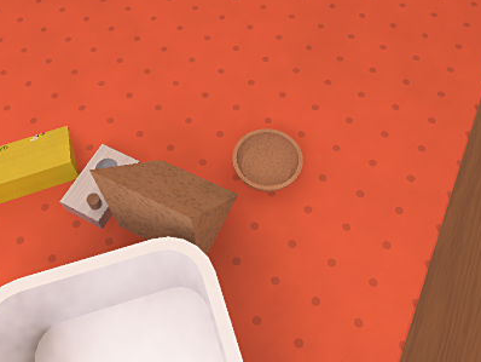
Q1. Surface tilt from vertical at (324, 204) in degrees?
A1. 90°.

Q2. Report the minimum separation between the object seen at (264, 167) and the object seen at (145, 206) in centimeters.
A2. 1.1 centimetres.

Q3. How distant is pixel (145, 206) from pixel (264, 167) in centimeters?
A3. 13.4 centimetres.

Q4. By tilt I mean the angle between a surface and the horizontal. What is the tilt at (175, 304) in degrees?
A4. 0°.

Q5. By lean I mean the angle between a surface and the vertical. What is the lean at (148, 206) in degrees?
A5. 0°.

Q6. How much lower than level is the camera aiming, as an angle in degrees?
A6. 63°.

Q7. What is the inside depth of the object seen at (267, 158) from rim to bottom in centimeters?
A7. 1.1 centimetres.

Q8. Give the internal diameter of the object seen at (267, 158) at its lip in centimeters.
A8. 5.2 centimetres.

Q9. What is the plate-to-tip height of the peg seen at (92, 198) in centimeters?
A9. 1.0 centimetres.

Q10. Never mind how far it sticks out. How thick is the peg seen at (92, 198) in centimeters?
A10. 1.0 centimetres.

